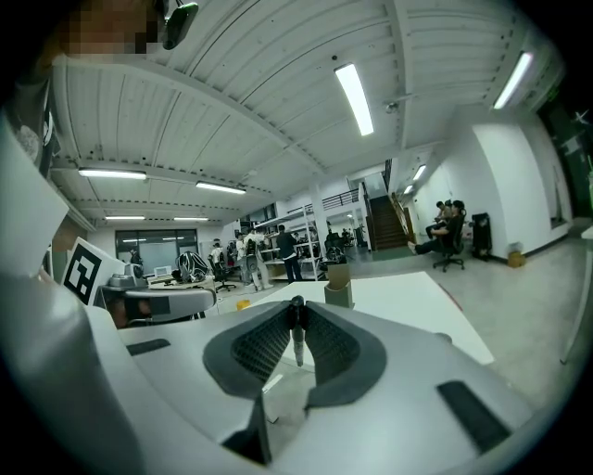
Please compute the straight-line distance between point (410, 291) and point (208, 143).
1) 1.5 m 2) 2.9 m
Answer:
2
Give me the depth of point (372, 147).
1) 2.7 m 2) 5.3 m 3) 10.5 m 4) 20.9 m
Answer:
1
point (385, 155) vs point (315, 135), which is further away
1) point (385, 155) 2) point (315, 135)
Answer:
1
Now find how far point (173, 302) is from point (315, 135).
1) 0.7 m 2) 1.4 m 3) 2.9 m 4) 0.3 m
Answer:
3
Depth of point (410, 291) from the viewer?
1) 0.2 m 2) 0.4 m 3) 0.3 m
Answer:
2
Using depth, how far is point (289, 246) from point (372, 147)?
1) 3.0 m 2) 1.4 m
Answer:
1
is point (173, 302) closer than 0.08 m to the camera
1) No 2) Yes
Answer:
1
